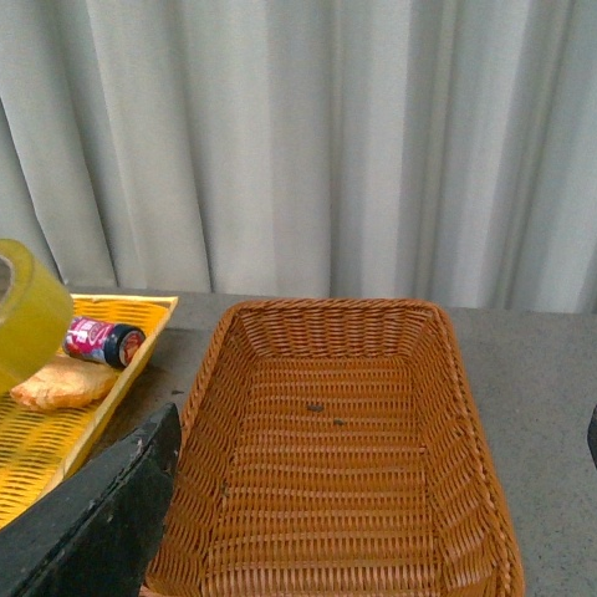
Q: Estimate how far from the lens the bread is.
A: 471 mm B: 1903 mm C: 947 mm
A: A
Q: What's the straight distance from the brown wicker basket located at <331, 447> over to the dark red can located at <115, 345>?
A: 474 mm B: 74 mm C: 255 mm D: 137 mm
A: C
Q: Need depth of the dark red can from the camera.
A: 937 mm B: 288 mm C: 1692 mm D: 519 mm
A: D
